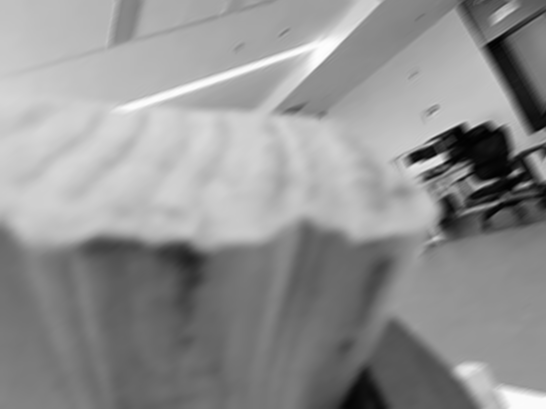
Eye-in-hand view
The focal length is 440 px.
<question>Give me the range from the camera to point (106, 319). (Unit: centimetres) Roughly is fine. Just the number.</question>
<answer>5</answer>
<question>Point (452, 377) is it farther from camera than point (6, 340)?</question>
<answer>yes</answer>
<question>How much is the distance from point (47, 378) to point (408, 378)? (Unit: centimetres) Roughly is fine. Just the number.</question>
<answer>5</answer>
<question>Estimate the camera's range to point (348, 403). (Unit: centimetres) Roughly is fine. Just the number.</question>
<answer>7</answer>
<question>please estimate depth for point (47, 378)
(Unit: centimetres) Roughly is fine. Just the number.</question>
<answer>5</answer>
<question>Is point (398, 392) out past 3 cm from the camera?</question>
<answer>yes</answer>
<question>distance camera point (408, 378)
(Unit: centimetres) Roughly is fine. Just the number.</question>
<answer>7</answer>
